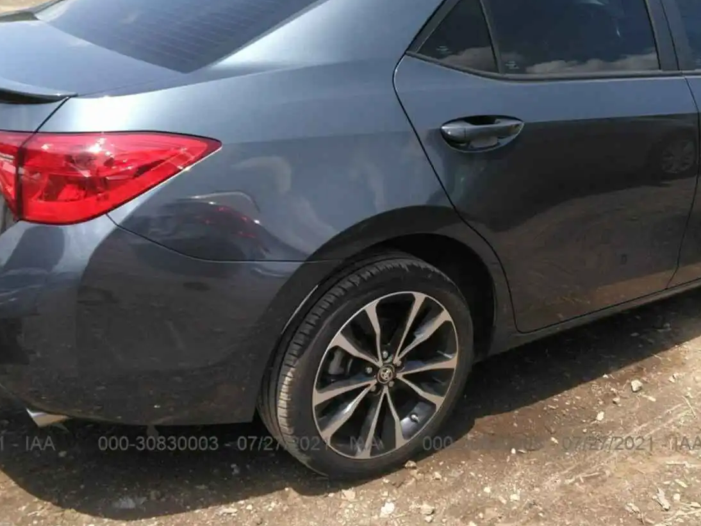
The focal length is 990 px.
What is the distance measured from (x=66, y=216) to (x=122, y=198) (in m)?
0.15

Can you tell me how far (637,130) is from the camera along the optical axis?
132 inches

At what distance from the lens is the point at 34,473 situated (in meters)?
3.12

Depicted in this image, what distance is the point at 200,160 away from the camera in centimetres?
254

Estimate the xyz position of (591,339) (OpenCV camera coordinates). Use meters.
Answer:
(1.00, 0.32, 4.07)

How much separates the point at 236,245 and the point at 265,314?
0.72 feet

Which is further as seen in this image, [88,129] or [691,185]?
[691,185]

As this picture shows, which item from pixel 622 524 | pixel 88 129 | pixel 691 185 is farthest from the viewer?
pixel 691 185

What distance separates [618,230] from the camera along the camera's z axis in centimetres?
341

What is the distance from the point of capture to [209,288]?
2599mm

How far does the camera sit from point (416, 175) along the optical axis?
112 inches

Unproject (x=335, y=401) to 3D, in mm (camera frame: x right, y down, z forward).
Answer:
(-43, 412, 2980)

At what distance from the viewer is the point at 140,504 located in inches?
118

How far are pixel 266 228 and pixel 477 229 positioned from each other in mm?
729

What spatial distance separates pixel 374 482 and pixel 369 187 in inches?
38.9

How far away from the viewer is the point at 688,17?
3605 millimetres

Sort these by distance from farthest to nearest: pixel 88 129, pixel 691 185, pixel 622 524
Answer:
pixel 691 185 > pixel 622 524 > pixel 88 129

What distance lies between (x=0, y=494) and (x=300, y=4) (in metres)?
1.70

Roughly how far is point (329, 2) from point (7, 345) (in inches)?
51.5

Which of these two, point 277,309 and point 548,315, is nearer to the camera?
point 277,309

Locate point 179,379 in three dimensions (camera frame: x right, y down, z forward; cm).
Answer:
(-46, 31, 269)

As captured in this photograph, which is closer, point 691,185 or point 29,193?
point 29,193

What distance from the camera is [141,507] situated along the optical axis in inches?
118
